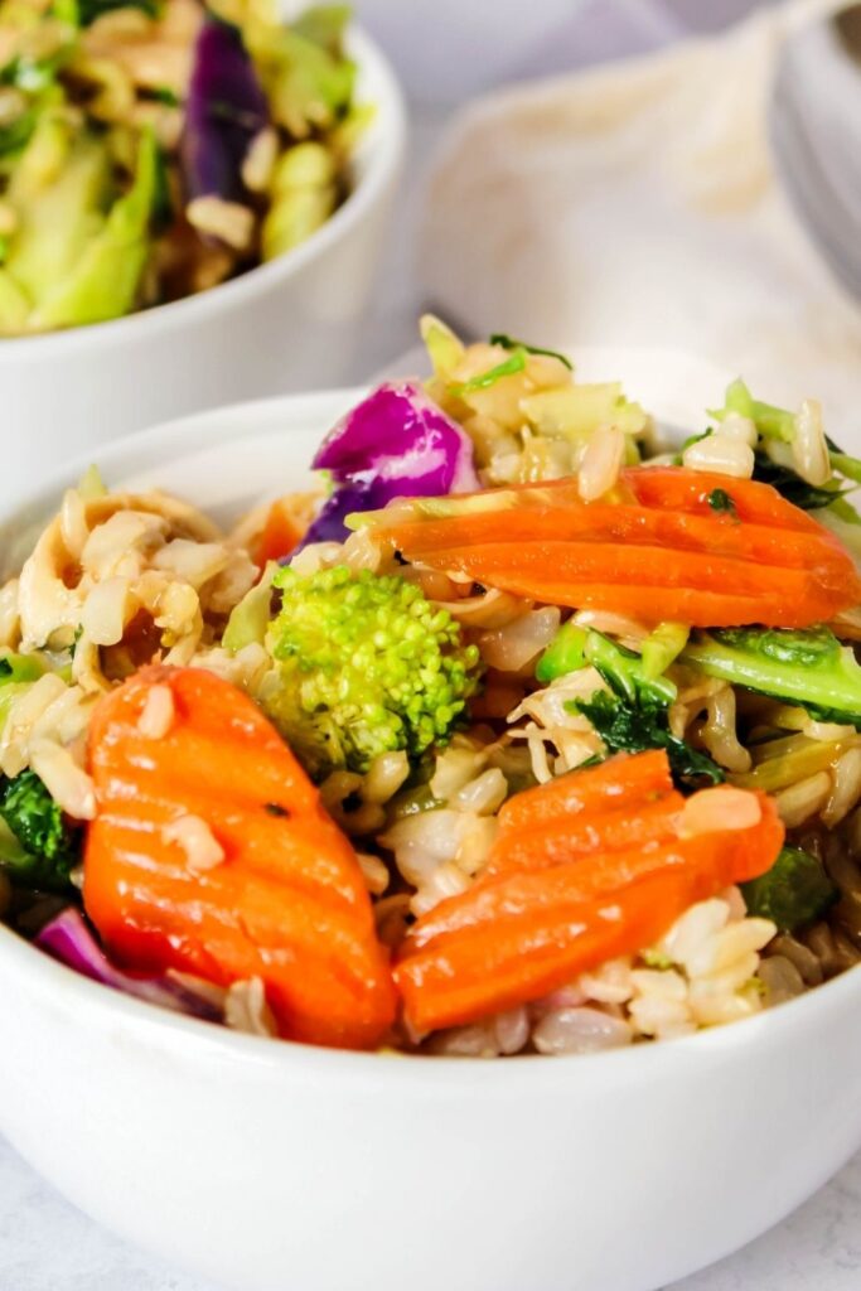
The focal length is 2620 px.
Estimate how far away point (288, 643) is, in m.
0.308
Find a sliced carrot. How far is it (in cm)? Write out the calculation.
Pixel: (617, 533)
Edge pixels: (381, 530), (842, 552)
Apparent size = sqrt((842 - 381)^2 + (552 - 530)^2) = 462 px
Actual size ≈ 5.6 cm
Distance from the camera = focal length * actual size / apparent size = 2620 * 5.6 / 462 = 31.8 cm
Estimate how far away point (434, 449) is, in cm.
34.5
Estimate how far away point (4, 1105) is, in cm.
29.7
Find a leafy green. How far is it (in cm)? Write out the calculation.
Pixel: (110, 254)
Edge pixels: (71, 325), (159, 150)
Apparent size = sqrt((159 - 71)^2 + (325 - 150)^2) = 196 px
Actual size ≈ 3.3 cm
Distance from the camera = focal length * actual size / apparent size = 2620 * 3.3 / 196 = 44.1 cm
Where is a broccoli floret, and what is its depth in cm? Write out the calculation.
Pixel: (363, 668)
Edge pixels: (267, 636), (464, 705)
Apparent size = sqrt((464 - 267)^2 + (705 - 636)^2) = 209 px
Actual size ≈ 2.4 cm
Distance from the camera = focal length * actual size / apparent size = 2620 * 2.4 / 209 = 30.1 cm
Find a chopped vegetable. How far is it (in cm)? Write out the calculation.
Pixel: (574, 902)
Edge pixels: (398, 986), (770, 804)
Apparent size = sqrt((770 - 398)^2 + (986 - 804)^2) = 414 px
Actual size ≈ 4.5 cm
Distance from the camera = focal length * actual size / apparent size = 2620 * 4.5 / 414 = 28.5 cm
